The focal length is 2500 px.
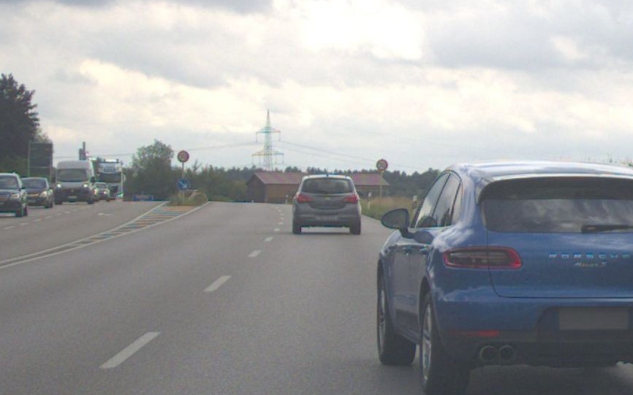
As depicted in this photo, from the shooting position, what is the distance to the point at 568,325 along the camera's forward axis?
15.4 metres

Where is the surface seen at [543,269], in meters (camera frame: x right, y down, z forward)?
(1.42, 0.45, 15.57)

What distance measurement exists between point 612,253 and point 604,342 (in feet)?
1.81

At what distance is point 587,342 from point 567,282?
1.29 feet

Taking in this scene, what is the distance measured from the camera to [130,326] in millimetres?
23848

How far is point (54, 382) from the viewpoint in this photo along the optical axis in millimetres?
18020

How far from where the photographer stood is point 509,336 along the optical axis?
15.4 meters

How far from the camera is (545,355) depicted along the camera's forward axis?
1556 cm

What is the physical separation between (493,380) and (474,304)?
510 mm

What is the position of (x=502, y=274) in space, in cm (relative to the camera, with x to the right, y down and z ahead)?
(116, 48, 1557)

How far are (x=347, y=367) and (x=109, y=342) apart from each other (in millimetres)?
3309

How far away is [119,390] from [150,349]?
12.2ft

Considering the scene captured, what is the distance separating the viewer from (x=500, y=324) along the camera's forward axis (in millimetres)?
15540

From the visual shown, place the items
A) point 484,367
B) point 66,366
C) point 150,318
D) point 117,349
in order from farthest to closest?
point 150,318, point 117,349, point 66,366, point 484,367

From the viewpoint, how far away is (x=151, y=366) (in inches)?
756

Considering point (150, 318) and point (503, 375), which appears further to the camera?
point (150, 318)

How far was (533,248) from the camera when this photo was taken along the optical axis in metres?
15.6

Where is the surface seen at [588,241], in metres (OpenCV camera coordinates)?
(1.69, 0.27, 15.51)

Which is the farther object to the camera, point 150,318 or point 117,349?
point 150,318

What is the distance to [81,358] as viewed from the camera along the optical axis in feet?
65.2

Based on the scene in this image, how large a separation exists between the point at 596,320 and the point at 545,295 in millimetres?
368

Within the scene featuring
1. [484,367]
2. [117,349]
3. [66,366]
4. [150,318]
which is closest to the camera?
[484,367]

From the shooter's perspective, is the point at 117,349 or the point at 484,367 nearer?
the point at 484,367
